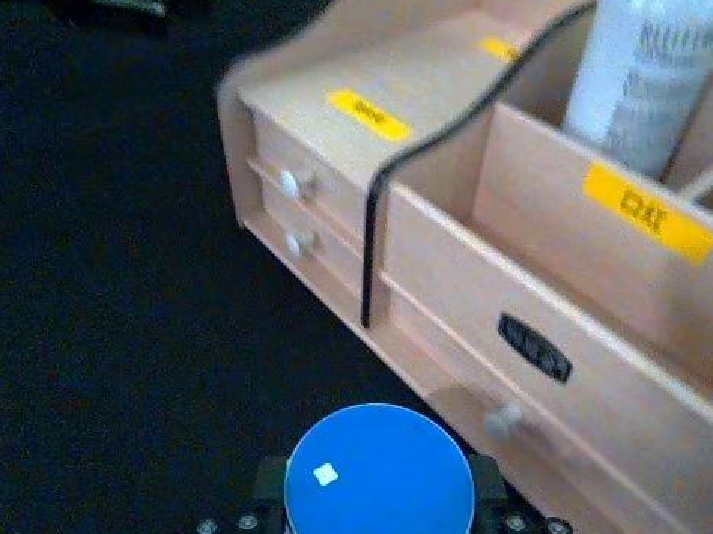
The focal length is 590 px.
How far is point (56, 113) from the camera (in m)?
0.431
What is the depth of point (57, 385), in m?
0.271
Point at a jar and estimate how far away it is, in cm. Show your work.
Location: (378, 494)
Opposite edges: (285, 507), (475, 499)
Size in pixels = √((475 − 285)² + (507 − 499)²) = 190 px
True size ≈ 4.7 cm
Depth = focal length × true size / size in pixels = 590 × 4.7 / 190 = 14.6 cm
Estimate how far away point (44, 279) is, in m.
0.317
